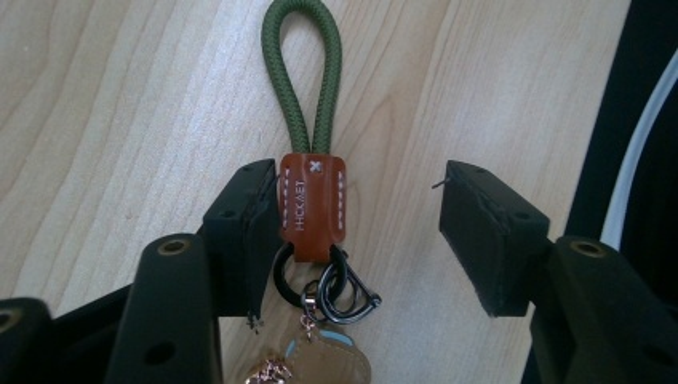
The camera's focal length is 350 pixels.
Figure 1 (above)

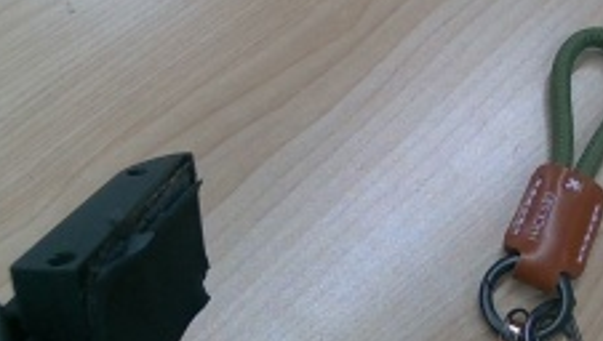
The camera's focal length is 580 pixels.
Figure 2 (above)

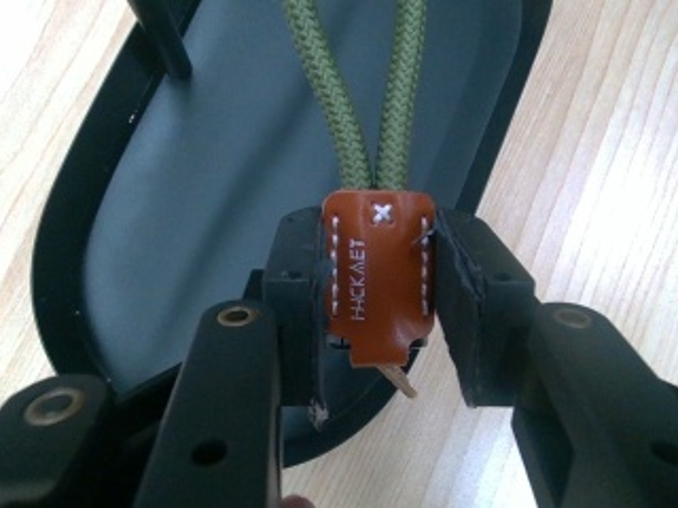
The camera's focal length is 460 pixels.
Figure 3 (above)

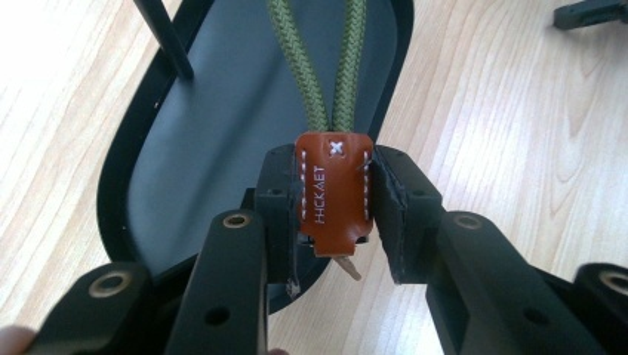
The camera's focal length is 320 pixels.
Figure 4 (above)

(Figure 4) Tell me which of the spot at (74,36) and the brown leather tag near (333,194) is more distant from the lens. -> The spot at (74,36).
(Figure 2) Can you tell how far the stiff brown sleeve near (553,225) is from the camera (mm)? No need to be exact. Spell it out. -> One hundred seventy-one millimetres.
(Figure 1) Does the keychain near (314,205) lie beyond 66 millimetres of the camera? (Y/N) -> Y.
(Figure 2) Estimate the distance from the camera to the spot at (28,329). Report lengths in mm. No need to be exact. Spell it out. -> Seventy-five millimetres.
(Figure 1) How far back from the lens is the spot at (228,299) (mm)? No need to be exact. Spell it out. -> Eighty millimetres.
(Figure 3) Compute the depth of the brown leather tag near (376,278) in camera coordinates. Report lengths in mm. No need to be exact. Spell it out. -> One hundred four millimetres.
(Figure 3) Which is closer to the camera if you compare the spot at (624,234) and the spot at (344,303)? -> The spot at (344,303).
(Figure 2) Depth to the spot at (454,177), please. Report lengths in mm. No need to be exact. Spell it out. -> One hundred ninety-six millimetres.
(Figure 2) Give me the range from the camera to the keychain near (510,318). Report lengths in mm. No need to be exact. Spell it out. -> One hundred sixty-six millimetres.
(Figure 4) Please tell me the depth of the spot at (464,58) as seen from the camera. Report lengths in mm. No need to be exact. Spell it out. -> Two hundred sixty-five millimetres.
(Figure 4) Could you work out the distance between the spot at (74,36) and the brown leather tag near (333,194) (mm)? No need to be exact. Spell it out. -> Two hundred forty-one millimetres.
